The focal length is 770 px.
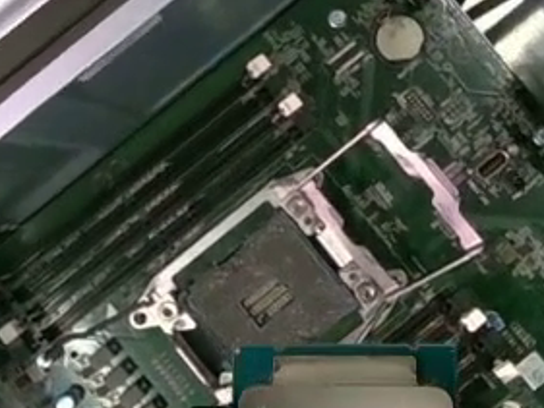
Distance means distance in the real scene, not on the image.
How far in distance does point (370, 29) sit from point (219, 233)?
108 mm

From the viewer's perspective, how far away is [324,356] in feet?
0.521

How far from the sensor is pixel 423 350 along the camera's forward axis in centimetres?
16.4

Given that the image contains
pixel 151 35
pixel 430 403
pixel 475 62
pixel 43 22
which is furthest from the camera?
pixel 475 62

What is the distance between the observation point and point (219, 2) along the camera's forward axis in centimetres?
25.5

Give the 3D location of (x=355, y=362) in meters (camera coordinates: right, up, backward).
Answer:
(0.017, -0.032, -0.159)

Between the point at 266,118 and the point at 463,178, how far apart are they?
0.088 m

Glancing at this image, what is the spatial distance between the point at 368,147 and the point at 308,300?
6.9cm

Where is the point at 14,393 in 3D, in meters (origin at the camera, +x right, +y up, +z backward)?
(-0.109, -0.080, -0.337)

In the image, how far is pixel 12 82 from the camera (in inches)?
7.14

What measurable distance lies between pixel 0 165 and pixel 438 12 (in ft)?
0.619

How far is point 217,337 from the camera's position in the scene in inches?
12.97

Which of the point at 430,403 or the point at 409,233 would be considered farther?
the point at 409,233

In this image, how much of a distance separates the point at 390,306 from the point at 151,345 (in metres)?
0.102

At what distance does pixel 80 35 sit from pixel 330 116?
163 mm

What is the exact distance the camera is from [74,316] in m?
0.334

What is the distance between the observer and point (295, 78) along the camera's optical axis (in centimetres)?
32.7

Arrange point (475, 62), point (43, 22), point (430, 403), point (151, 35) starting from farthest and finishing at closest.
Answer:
point (475, 62)
point (151, 35)
point (43, 22)
point (430, 403)

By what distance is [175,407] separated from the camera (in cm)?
33.4

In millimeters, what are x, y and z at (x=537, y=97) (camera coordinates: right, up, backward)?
(113, 45, -321)

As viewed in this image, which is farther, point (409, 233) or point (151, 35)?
point (409, 233)

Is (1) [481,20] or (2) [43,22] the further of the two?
(1) [481,20]

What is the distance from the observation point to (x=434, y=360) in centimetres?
16.3
